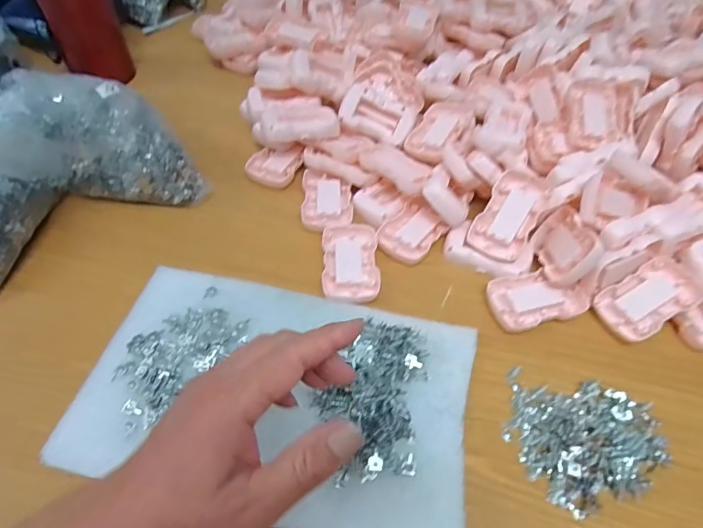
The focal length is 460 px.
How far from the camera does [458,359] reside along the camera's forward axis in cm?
39.1

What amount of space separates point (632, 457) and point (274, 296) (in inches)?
12.57

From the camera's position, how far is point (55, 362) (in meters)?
0.66

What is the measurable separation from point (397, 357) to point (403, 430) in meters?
0.06

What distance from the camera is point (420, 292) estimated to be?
44.7 centimetres

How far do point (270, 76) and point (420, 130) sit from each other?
0.20 m

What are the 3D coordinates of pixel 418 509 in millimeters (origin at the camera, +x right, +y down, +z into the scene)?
(47, 172, 321)

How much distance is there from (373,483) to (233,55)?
24.35 inches

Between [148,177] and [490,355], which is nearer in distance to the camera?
[490,355]

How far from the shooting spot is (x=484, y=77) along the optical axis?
643 millimetres

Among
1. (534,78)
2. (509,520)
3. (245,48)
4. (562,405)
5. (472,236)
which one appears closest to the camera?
(509,520)

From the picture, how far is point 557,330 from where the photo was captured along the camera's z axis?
0.42m

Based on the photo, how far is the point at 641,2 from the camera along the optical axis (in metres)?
0.74

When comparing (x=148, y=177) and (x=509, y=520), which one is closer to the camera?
(x=509, y=520)

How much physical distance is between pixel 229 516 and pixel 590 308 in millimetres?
376

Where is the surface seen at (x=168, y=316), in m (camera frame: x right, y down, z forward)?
(-0.164, 0.047, 0.410)

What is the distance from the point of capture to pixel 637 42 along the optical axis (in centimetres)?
65.3

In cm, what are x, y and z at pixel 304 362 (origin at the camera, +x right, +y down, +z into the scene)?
(-2.4, 5.0, 23.4)

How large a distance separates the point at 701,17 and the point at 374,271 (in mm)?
705

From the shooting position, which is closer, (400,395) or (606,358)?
(400,395)

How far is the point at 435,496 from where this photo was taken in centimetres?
32.6

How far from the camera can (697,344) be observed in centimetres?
42.4

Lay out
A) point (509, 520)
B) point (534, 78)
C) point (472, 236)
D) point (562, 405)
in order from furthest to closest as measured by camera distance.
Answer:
1. point (534, 78)
2. point (472, 236)
3. point (562, 405)
4. point (509, 520)
